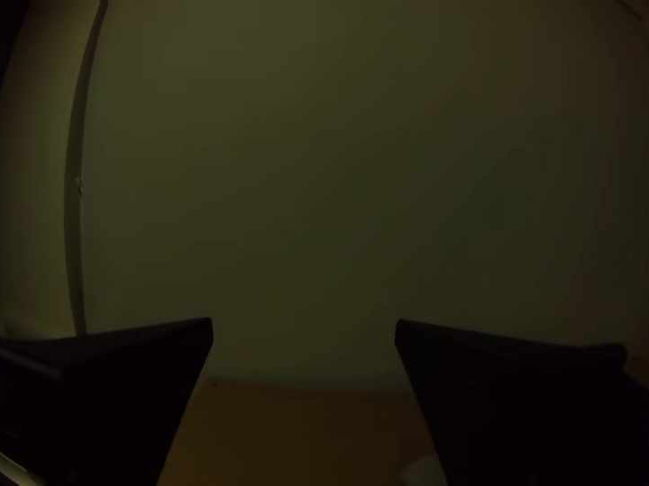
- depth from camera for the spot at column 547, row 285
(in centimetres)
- 55.9 cm
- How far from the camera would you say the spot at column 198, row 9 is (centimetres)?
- 47.0 cm
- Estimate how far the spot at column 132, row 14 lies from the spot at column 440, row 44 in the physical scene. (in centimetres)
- 67.6 cm
